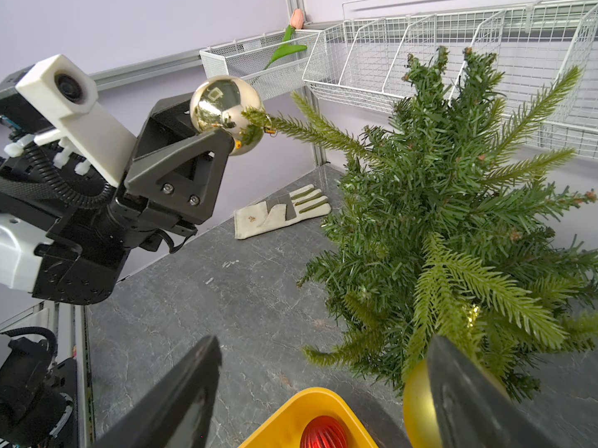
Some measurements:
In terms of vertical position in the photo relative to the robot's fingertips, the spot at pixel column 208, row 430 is further down.
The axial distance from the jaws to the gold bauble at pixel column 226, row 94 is 0.14 m.
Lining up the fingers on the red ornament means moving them 0.00 m to the right and 0.29 m down.
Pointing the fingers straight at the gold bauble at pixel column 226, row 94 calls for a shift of 0.07 m to the left and 0.06 m up.
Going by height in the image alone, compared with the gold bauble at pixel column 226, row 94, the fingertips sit lower.
